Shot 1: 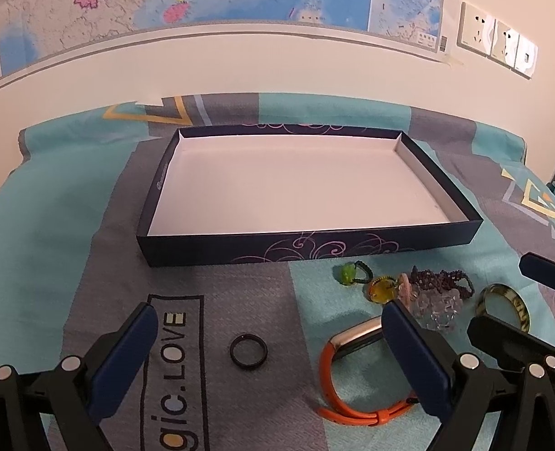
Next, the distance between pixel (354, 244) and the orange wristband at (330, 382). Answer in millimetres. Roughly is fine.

I'd say 105 millimeters.

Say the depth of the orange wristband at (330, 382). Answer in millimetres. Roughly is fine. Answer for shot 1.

It's roughly 131 millimeters from the lens.

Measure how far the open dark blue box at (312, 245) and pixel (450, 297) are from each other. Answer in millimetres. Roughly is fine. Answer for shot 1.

About 112 millimeters, straight-line.

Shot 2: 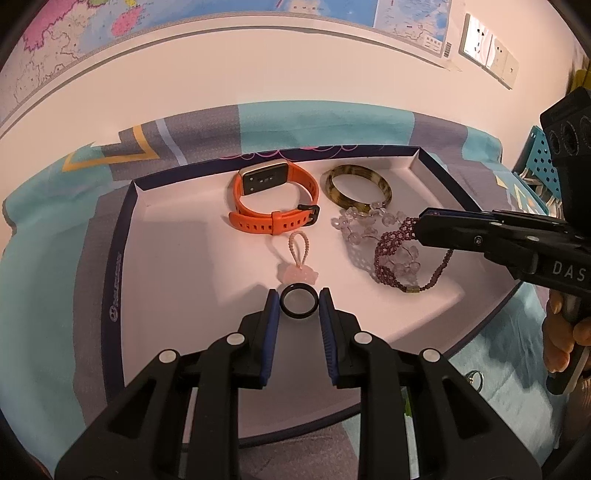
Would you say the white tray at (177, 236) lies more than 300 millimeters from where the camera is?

nope

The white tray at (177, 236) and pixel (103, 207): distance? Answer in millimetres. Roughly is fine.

They're about 108 millimeters apart.

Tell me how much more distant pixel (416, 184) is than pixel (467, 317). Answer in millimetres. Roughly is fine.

It's 93 millimeters deeper.

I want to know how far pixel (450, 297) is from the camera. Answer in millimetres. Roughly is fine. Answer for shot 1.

172 millimeters or so.

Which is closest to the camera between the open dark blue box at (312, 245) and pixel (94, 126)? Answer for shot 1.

The open dark blue box at (312, 245) sits closer.

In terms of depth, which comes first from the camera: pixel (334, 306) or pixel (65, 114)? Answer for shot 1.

Pixel (334, 306).

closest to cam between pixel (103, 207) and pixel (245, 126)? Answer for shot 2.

Pixel (103, 207) is closer to the camera.

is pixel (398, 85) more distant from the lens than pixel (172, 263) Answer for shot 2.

yep

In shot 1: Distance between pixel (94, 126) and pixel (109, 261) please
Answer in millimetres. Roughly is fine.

I'd say 283 millimeters.

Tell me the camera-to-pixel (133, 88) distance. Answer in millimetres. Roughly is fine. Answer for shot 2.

155 millimeters from the camera.

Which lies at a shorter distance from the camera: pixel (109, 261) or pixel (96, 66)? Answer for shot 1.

Pixel (109, 261), I think.

